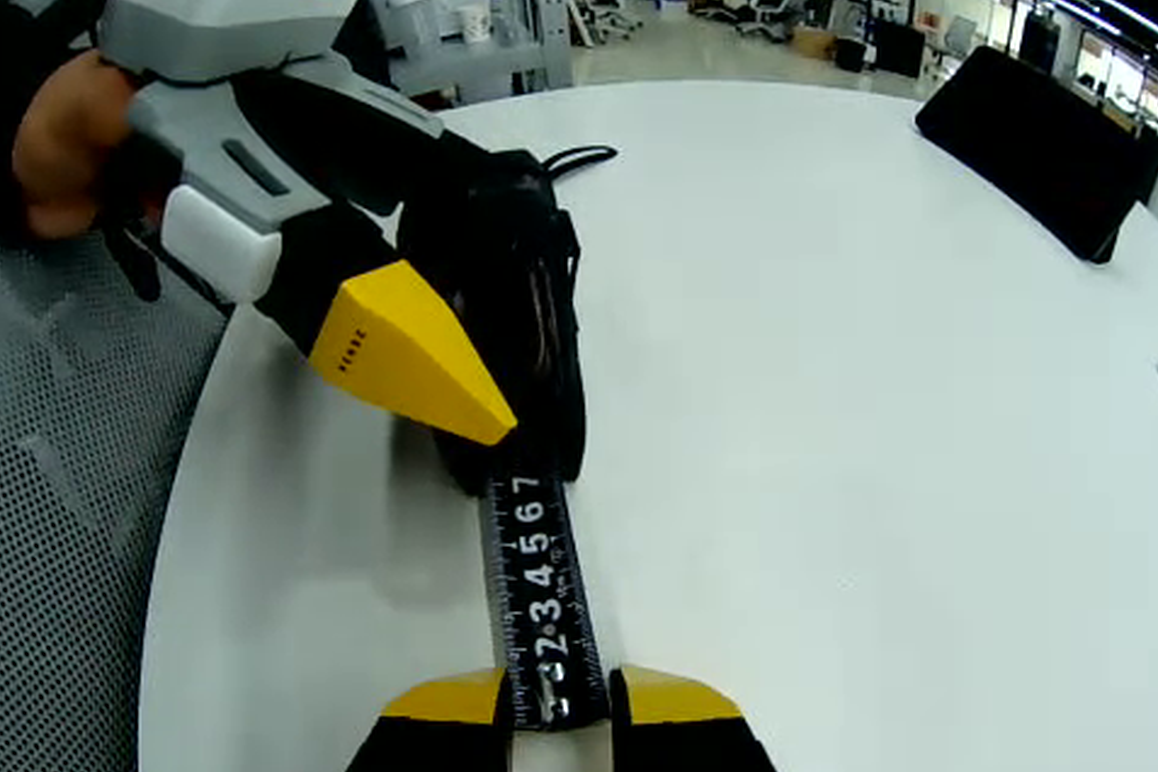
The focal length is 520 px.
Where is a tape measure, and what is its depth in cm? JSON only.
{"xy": [540, 608], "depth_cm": 12.3}
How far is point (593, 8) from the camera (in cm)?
339.4
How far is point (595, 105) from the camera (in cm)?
37.8
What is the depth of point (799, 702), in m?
0.114
